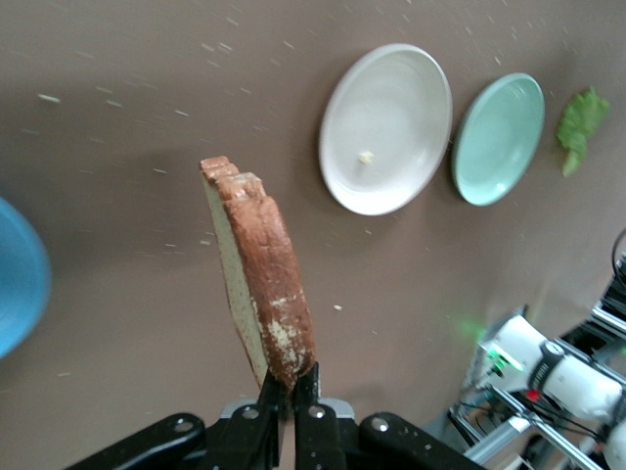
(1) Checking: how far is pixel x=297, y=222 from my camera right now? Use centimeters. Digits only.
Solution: 46.6
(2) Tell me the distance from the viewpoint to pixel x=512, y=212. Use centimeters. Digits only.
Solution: 75.4
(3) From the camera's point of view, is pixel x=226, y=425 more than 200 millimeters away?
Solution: No.
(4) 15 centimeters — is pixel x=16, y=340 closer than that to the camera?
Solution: No.
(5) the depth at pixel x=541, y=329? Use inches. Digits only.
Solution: 46.6
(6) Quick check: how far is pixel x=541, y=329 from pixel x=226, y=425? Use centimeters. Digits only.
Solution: 131.9
